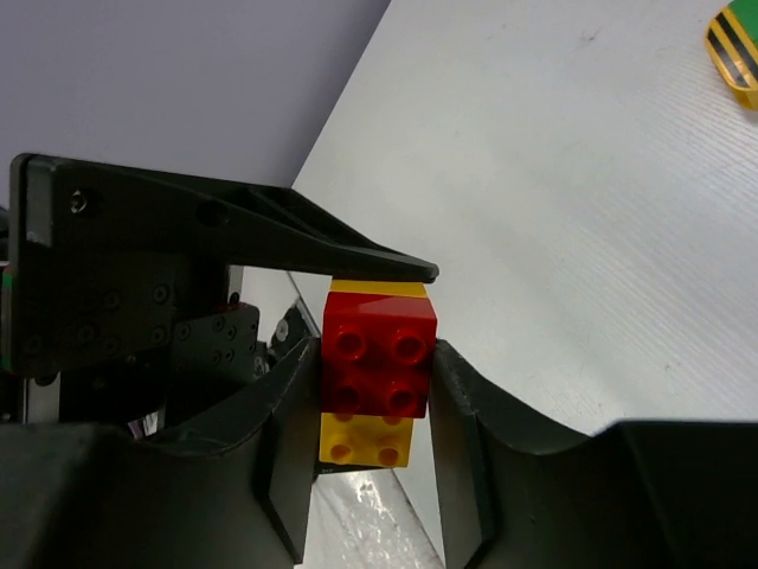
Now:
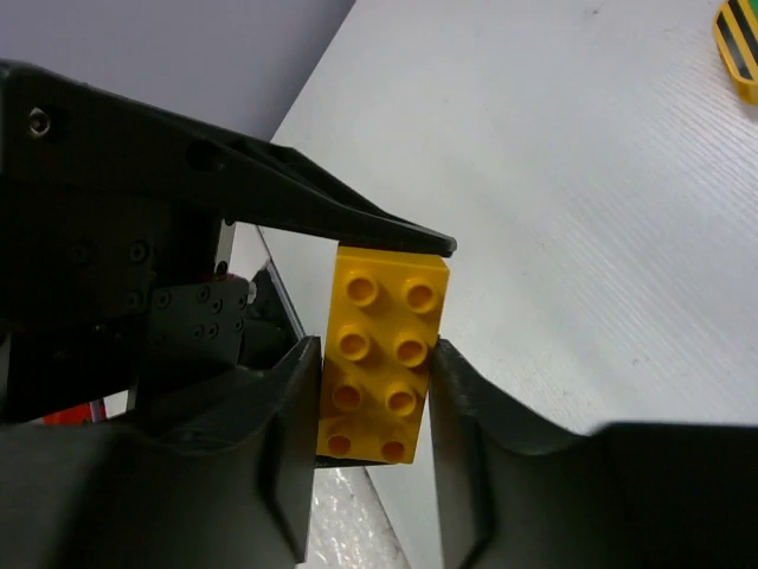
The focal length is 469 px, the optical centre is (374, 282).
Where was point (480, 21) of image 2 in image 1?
[483, 57]
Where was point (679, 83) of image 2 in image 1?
[679, 96]
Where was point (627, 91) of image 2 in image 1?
[630, 108]
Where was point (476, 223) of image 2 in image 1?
[496, 245]
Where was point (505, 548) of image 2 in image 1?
on the gripper
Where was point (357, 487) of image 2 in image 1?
[399, 516]
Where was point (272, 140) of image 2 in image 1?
[294, 183]
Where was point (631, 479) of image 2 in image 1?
on the gripper
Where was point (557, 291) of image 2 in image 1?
[581, 303]
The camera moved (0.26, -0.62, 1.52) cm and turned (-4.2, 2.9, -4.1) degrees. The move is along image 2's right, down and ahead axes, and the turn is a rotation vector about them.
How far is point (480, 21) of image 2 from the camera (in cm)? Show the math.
In image 1: (483, 57)
Lens distortion: small
Corrected for the turn = (483, 57) rotated by (4.2, -2.9, 4.1) degrees = (479, 24)
Parallax in y = 24 − 21 = 3 px, too small to triangulate
Depth ≈ 42.9 cm
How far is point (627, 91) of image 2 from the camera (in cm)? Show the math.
In image 1: (630, 108)
Lens distortion: small
Corrected for the turn = (630, 108) rotated by (4.2, -2.9, 4.1) degrees = (620, 91)
Parallax in x = 620 − 627 = -7 px, too small to triangulate
Depth ≈ 33.1 cm
